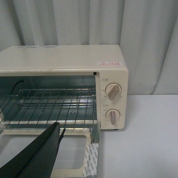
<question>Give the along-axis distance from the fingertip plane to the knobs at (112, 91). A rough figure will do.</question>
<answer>21 centimetres</answer>
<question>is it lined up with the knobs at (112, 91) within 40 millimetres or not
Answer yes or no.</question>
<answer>no</answer>
